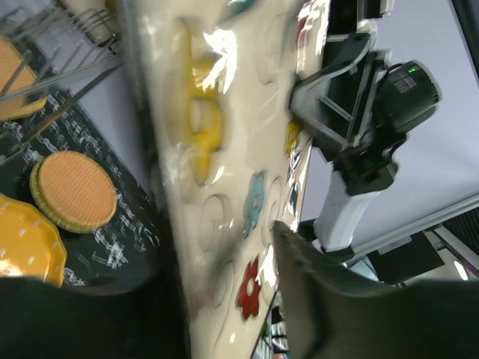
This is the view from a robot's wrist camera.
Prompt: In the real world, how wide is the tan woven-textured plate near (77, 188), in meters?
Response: 0.176 meters.

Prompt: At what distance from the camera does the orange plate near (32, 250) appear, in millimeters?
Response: 469 millimeters.

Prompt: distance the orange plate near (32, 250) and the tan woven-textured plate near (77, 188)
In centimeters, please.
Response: 18.5 centimeters.

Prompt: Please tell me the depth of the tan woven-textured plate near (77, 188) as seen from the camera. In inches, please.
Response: 24.7 inches.

